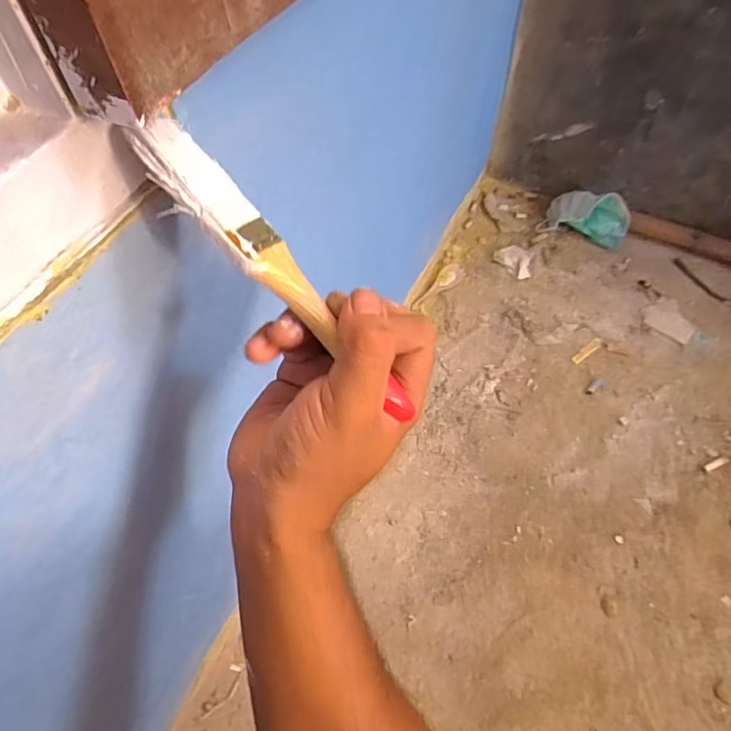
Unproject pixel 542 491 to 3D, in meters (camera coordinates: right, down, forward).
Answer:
(0.225, 0.160, 0.677)

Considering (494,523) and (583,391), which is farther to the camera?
(583,391)

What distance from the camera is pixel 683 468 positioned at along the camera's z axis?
0.691 meters

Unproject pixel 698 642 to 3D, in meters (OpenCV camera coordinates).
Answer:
(0.361, 0.301, 0.578)

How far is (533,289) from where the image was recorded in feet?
2.820

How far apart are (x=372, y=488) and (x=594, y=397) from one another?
0.336 m

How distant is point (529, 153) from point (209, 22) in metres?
0.824

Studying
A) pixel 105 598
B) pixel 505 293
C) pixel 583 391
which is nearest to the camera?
pixel 105 598

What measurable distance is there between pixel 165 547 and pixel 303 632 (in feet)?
0.637

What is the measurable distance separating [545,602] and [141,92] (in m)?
0.621

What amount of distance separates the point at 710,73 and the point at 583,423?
505 millimetres

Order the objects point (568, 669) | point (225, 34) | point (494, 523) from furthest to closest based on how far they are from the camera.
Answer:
point (494, 523) → point (568, 669) → point (225, 34)

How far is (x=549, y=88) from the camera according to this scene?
32.27 inches

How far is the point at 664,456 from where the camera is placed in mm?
702

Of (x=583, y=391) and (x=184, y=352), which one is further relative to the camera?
(x=583, y=391)

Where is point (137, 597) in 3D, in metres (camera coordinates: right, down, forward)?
(-0.164, 0.166, 0.383)

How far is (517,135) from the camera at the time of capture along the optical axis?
0.897 meters

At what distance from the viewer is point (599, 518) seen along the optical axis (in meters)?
0.659

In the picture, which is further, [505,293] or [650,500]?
[505,293]

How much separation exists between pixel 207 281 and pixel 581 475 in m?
0.561

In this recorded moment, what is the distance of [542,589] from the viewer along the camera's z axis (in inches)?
24.09

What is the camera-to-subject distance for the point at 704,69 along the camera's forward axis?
2.365 feet

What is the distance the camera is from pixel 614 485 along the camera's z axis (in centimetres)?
68.1
